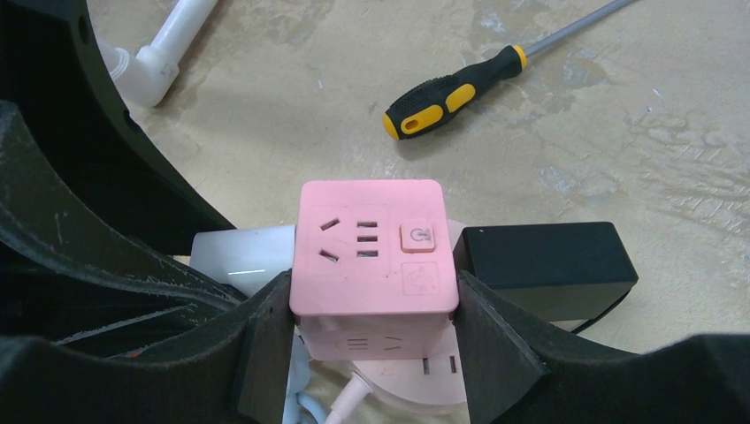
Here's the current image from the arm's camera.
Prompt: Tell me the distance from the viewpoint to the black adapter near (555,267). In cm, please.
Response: It's roughly 15.1 centimetres from the lens.

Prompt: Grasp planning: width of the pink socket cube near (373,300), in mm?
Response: I'd estimate 58 millimetres.

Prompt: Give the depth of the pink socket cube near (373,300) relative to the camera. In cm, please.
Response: Estimated at 13.1 centimetres.

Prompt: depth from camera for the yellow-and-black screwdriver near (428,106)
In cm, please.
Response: 24.4 centimetres or so.

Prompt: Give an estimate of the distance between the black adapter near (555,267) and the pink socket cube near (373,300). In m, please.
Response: Approximately 0.075 metres.

